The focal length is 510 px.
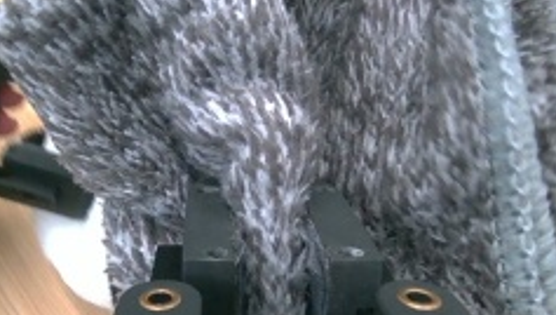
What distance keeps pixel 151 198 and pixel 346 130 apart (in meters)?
0.041

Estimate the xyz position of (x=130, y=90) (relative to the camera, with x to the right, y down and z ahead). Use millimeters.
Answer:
(-28, -13, 94)

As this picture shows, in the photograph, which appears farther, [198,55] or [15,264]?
[15,264]

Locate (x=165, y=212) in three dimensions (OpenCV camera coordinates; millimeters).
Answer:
(-22, 11, 99)

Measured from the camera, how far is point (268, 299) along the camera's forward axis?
0.266 ft

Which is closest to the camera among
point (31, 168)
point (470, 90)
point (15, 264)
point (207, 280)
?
point (207, 280)

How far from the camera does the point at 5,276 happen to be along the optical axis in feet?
0.851

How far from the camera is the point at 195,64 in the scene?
9.1 cm

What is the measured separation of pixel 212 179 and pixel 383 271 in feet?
0.112

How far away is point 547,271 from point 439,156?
26 millimetres

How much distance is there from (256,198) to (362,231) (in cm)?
1.8

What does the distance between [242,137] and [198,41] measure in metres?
0.019

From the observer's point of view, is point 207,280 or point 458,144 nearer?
point 207,280

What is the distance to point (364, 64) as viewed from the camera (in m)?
0.104

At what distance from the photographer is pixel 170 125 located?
0.310ft

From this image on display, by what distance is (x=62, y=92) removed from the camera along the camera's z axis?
0.091m

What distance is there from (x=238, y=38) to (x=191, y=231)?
35 millimetres

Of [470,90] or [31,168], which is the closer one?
[470,90]

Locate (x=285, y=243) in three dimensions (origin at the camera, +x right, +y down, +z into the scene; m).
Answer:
(0.001, 0.014, 0.084)

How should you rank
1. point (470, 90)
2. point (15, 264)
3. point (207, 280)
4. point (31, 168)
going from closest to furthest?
point (207, 280) < point (470, 90) < point (31, 168) < point (15, 264)

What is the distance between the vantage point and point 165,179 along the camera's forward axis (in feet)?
0.319

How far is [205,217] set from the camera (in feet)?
0.281

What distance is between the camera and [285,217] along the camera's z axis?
86 mm
